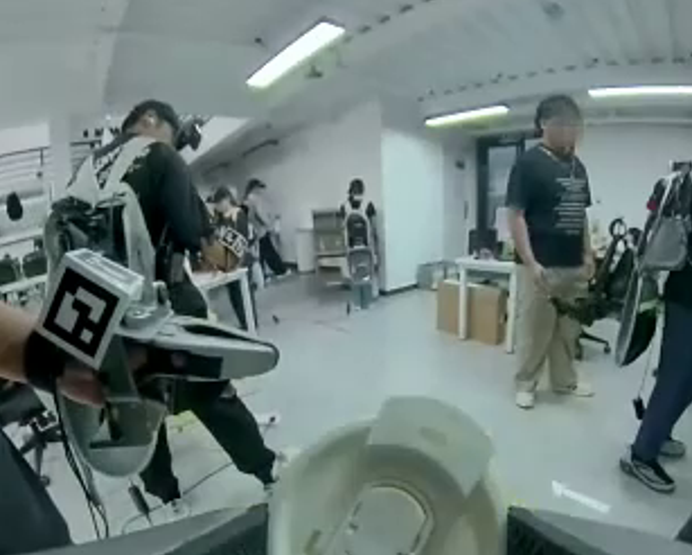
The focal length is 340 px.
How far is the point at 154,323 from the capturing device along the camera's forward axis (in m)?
0.265

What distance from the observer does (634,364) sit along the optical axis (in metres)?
2.128

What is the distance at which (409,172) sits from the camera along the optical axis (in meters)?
4.877

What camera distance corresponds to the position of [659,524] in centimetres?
81.1

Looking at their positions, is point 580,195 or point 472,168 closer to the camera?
point 580,195

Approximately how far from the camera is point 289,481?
89 mm

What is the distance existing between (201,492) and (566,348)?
7.255ft

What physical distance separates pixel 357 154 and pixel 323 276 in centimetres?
186.7

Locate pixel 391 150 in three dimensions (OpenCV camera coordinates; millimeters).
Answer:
(588, -1758, 4641)

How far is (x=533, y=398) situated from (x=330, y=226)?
11.727ft

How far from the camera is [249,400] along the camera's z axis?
2.256 metres

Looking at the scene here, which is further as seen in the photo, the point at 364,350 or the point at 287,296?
the point at 287,296

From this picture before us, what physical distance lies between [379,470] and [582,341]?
3.420 metres

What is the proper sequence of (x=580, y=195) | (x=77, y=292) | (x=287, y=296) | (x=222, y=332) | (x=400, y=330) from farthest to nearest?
(x=287, y=296) → (x=400, y=330) → (x=580, y=195) → (x=222, y=332) → (x=77, y=292)

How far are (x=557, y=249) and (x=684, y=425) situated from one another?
4.511ft

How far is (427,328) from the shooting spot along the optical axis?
3.371 meters

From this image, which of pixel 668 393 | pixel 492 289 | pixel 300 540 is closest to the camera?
pixel 300 540

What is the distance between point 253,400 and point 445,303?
76.91 inches

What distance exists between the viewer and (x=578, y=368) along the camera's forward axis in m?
2.201

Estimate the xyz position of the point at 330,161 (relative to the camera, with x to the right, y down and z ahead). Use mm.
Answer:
(-247, -1719, 5084)

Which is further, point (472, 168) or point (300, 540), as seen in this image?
point (472, 168)

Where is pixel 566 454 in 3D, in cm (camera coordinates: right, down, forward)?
(111.8, 86.9, 135.3)

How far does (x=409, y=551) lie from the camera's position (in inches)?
2.83
